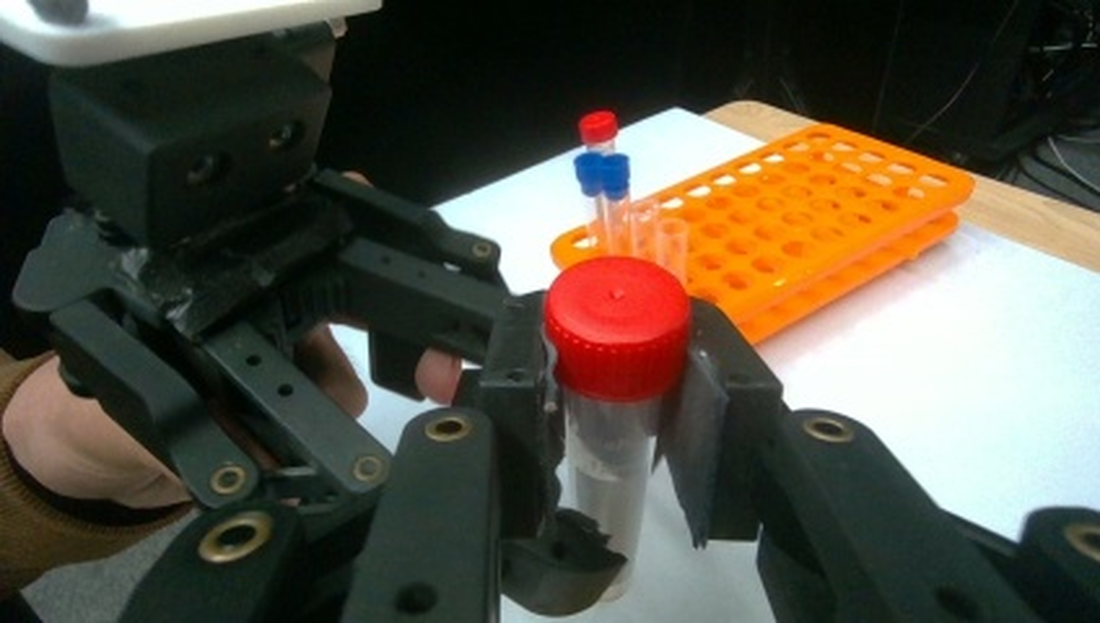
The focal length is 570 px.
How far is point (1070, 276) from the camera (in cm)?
33.1
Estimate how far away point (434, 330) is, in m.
0.134
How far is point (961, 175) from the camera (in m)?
0.343
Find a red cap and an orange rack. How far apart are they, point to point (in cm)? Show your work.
Red cap: pixel (616, 315), depth ≈ 8.6 cm
Orange rack: pixel (826, 206), depth ≈ 34.9 cm
Gap across the image ≈ 17.5 cm
Depth gap = 34.9 - 8.6 = 26.3 cm
Total distance = sqrt(gap across the image^2 + depth gap^2) = sqrt(17.5^2 + 26.3^2) = 31.6 cm
